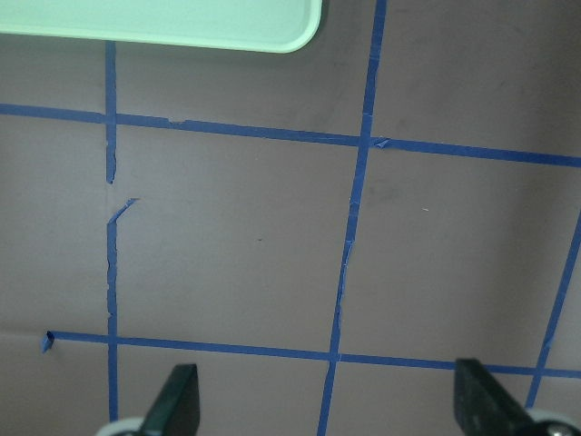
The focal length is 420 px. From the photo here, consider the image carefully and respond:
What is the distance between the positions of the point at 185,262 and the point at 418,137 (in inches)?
10.41

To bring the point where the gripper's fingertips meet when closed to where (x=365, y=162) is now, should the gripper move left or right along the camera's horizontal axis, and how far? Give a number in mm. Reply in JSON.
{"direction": "right", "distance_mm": 60}

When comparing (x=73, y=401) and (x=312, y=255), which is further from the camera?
(x=73, y=401)

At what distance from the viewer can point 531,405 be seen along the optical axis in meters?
0.489

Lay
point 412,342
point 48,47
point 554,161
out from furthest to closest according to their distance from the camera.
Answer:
point 412,342, point 554,161, point 48,47

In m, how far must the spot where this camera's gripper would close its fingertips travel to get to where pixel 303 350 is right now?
0.318

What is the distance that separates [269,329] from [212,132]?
21.6cm

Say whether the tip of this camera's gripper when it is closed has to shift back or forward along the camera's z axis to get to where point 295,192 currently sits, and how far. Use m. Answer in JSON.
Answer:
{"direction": "forward", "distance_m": 0.259}

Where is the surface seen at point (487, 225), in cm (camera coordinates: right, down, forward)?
(20.1, 0.6, 43.1)

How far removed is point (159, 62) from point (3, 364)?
1.225 feet

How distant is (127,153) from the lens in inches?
16.03

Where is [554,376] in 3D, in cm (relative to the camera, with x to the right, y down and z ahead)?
(30.0, 18.0, 47.9)

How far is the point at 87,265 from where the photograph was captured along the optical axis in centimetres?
43.6

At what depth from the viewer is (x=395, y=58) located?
15.29 inches

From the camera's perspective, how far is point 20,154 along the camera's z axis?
0.406 m

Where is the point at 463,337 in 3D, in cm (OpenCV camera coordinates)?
(18.9, 13.0, 46.5)

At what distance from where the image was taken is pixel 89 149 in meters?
0.405

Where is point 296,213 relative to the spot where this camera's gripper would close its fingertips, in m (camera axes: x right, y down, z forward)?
(-0.008, -0.063, 0.265)

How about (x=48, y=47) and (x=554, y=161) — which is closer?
(x=48, y=47)

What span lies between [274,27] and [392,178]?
0.179m

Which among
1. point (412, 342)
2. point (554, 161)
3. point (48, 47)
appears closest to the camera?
point (48, 47)

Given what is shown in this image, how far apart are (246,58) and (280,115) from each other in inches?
2.36

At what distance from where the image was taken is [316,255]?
43.7cm

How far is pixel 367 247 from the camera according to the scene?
1.429 feet

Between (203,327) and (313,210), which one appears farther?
(203,327)

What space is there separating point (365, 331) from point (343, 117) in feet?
0.755

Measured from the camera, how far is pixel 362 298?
1.478 feet
